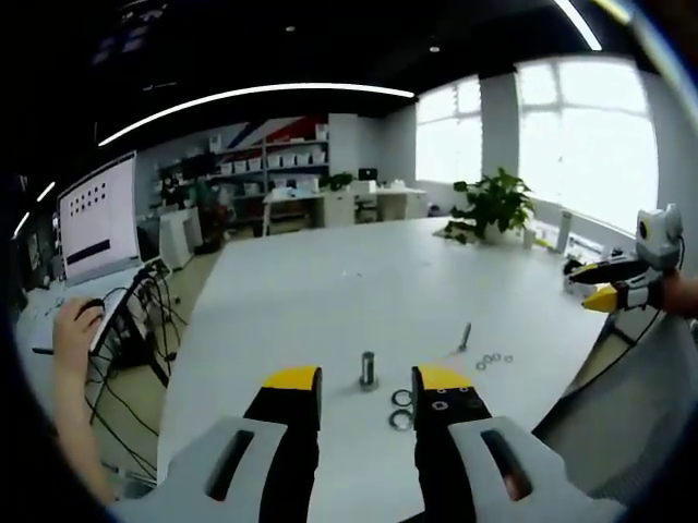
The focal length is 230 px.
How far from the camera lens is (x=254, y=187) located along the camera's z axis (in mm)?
4726

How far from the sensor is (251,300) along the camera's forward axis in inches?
22.09

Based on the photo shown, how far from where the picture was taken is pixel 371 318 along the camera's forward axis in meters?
0.496

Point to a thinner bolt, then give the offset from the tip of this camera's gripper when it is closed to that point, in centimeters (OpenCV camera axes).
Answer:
(466, 337), offset (18.7, 7.8, 24.9)

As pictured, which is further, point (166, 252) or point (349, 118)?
point (349, 118)

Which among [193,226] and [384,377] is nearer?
[384,377]

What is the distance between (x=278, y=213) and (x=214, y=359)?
4934mm

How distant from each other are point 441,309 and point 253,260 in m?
0.691

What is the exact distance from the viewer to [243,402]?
27.9 cm

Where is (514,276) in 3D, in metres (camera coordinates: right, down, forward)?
(0.508, 0.036, 0.661)

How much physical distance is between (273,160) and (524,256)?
5273mm

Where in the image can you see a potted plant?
[497, 202]

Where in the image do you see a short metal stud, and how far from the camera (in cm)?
(369,368), 31.2 cm

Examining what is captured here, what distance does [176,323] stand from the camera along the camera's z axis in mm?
1610

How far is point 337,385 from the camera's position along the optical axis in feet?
1.082

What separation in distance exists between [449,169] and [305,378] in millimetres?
4016

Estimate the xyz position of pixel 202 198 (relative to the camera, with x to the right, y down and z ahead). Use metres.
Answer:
(-2.848, -1.179, 3.222)

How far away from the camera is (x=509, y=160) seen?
7.081 ft

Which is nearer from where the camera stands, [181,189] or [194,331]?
[194,331]

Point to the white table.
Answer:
[360,283]

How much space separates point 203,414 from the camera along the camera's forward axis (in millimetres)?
237

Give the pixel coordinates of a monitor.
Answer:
(98, 219)
